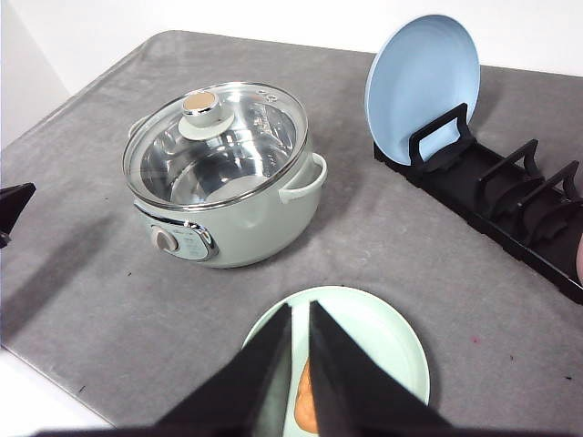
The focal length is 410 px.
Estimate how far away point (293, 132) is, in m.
0.530
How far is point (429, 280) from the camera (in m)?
0.503
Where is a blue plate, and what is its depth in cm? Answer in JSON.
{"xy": [424, 73], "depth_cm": 58.6}
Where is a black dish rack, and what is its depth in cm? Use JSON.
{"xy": [506, 200], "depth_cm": 53.6}
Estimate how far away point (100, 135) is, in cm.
81.3
